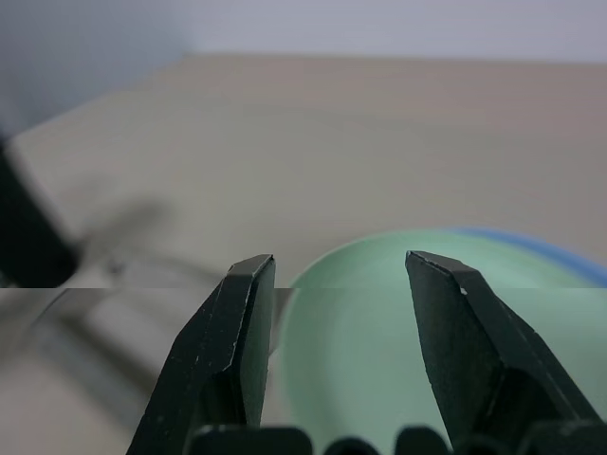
[request] How far back from the lens is the spot at (503, 236) in centimeters?
[reply] 24.7
[request] Estimate how far from the lens the spot at (469, 231) is. (Unit: centimeters)
[reply] 25.8
[request] camera to the spot at (88, 322) distance pls
(Unit: centimeters)
[reply] 28.4
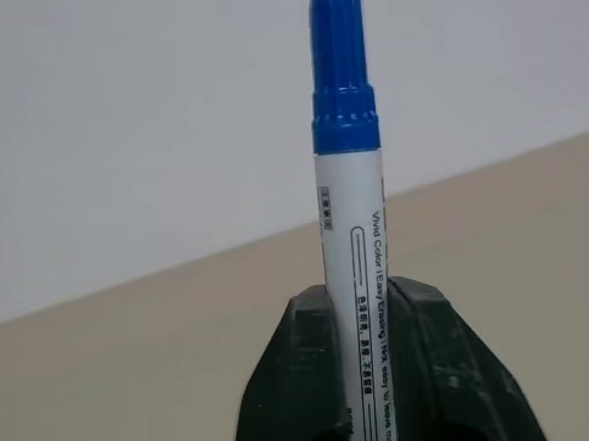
[request] How far back from the lens is the spot at (289, 374) in centimeters?
[reply] 6.6
[request] Estimate how far from the lens the spot at (316, 128) is. (Unit: centimeters)
[reply] 8.7
[request] camera to the spot at (329, 81) distance pls
(Unit: centimeters)
[reply] 8.5
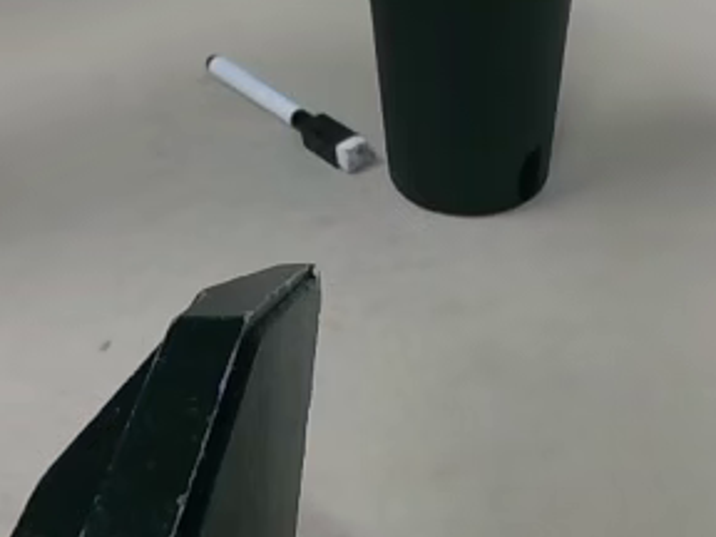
[request] How far back from the lens is the spot at (274, 110) in centimeters?
[reply] 37.7
[request] Estimate how far from the lens the spot at (525, 254) is. (Unit: centimeters)
[reply] 31.3
[request] camera to the spot at (167, 508) distance pls
(Unit: centimeters)
[reply] 6.5
